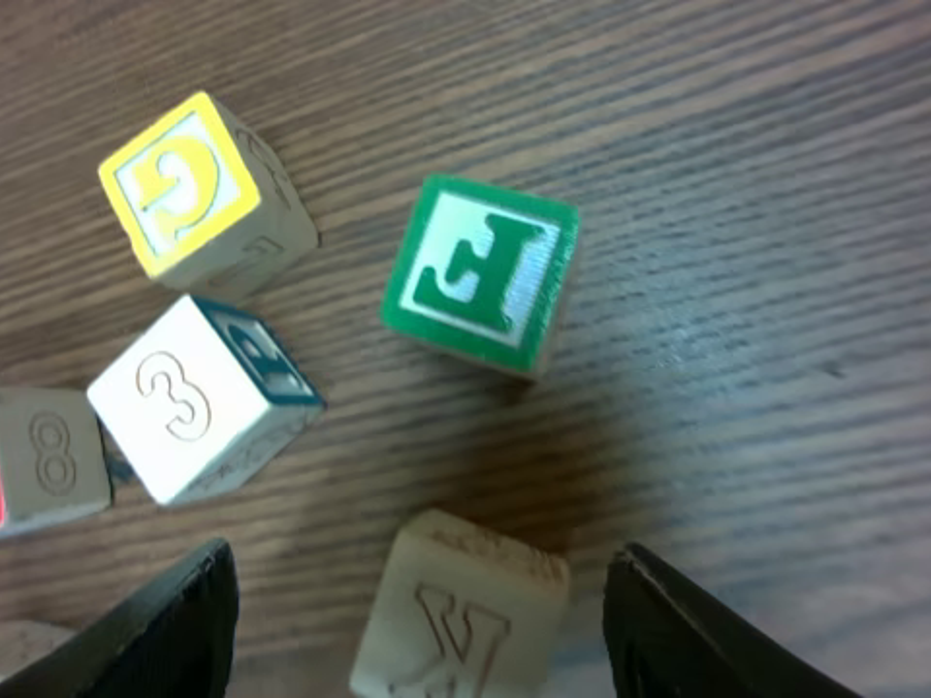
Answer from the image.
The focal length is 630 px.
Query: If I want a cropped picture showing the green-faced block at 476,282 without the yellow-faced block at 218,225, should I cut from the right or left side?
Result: Left
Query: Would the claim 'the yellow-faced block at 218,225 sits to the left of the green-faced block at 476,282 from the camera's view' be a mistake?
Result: No
